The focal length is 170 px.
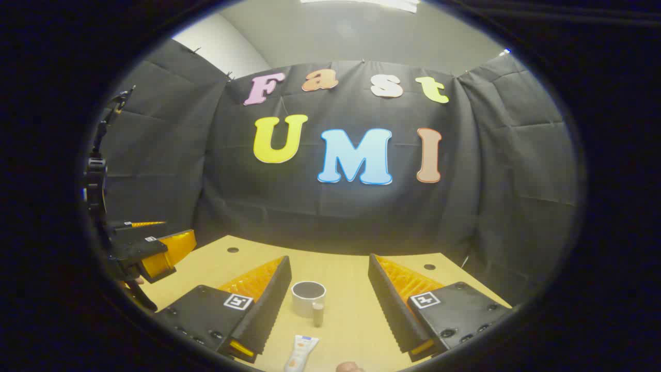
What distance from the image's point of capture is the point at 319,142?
2.593 feet

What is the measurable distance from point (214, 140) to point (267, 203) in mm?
628

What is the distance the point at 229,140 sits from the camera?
874 mm

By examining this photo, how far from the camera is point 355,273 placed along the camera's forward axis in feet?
1.71

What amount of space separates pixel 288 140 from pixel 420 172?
68.0 centimetres

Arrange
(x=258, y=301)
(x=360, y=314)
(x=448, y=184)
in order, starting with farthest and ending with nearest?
(x=448, y=184) → (x=360, y=314) → (x=258, y=301)

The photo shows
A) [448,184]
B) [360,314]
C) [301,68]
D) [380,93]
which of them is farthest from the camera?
[301,68]

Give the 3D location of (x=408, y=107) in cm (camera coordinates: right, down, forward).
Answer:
(41.2, -51.2, 72.4)

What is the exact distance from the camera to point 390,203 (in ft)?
2.38

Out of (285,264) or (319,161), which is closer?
(285,264)

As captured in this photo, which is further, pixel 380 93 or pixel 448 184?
pixel 380 93

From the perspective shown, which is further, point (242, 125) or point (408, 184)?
point (242, 125)

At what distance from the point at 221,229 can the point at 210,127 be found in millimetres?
776

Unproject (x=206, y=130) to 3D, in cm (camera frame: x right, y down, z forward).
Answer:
(-85.1, -45.9, 81.3)

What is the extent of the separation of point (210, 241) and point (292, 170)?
0.74m

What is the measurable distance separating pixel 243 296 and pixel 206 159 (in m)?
1.11

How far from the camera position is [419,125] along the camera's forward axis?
2.328 feet

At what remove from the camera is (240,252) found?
22.34 inches

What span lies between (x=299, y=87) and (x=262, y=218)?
2.995 feet

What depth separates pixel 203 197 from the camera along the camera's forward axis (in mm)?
804

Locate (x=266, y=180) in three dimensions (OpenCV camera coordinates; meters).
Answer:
(-0.345, -0.063, 0.824)

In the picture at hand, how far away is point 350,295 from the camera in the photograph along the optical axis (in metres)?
0.38

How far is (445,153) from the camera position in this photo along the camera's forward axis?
0.68m
